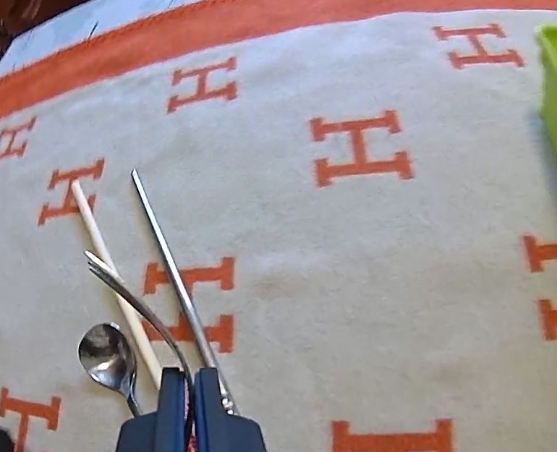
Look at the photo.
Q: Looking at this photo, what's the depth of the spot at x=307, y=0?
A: 292 mm
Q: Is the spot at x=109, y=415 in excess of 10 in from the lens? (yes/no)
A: No
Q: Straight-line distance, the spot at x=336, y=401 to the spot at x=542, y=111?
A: 174 mm
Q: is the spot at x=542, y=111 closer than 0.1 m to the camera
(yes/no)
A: No
